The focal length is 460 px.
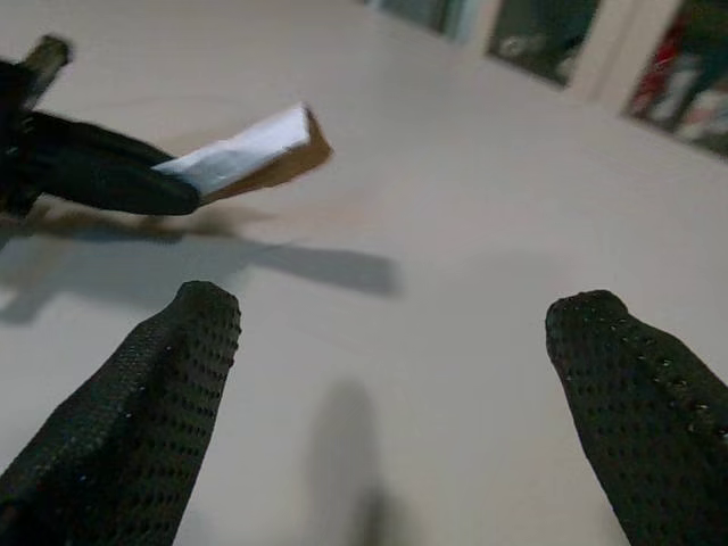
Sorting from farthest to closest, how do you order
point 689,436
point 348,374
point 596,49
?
point 596,49 → point 348,374 → point 689,436

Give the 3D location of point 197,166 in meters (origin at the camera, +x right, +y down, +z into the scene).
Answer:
(-0.079, -0.047, 0.225)

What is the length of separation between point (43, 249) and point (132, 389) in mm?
196

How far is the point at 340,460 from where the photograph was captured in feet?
0.501

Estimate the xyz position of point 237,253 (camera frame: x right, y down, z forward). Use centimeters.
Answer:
(-6.1, -0.6, 23.1)

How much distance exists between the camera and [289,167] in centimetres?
23.4

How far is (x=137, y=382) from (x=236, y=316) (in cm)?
3.6

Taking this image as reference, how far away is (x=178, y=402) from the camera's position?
0.072m

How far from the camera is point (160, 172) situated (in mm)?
223

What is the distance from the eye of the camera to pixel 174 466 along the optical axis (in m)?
0.070

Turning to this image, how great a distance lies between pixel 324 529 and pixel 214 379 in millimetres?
76

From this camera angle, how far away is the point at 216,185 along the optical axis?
0.232m

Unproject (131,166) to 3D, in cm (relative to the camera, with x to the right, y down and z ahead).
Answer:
(-10.6, -4.5, 21.4)

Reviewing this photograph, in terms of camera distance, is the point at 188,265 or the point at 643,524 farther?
the point at 188,265

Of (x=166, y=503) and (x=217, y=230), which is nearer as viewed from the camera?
(x=166, y=503)

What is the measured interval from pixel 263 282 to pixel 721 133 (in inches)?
37.02

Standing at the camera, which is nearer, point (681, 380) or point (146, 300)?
point (681, 380)

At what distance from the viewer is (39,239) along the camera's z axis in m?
0.224

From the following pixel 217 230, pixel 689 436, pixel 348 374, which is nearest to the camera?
pixel 689 436

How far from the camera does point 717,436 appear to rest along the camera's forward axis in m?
0.061

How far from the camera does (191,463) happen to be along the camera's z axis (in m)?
0.076

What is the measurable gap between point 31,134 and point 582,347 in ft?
0.758

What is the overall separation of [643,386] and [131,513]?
0.243 ft
